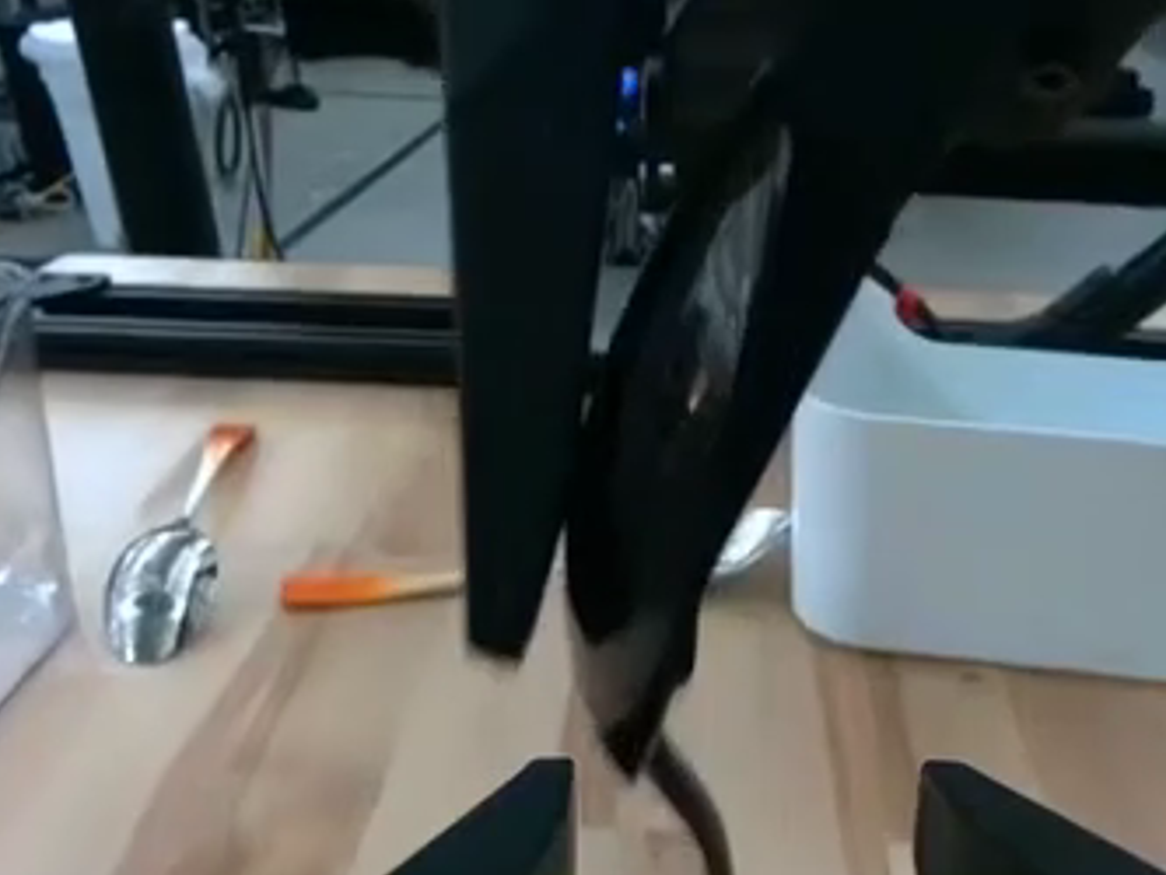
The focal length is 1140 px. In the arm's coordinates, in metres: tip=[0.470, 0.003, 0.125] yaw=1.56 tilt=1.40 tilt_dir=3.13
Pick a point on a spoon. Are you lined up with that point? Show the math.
Spoon: at (166, 565)
Going straight down, the gripper lands at: (752, 806)
Gap right in the image ≈ -0.165 m
Gap up in the image ≈ 0.240 m
Image right, in the arm's axes = (cos(yaw), sin(yaw)) = (cos(1.56), sin(1.56)) = (0.011, 1.000)
Image up, in the arm's axes = (-sin(yaw), cos(yaw)) = (-1.000, 0.011)
Move = gap right × image right + gap up × image up = -0.165 × (0.011, 1.000) + 0.240 × (-1.000, 0.011) = (-0.242, -0.162) m
Goal = tip + move = (0.470, 0.003) + (-0.242, -0.162) = (0.228, -0.159) m
Length of the move = √((-0.242)² + (-0.162)²) = 0.291 m
Lined up (within 0.02 m)? 0.291 ≥ 0.02, so no
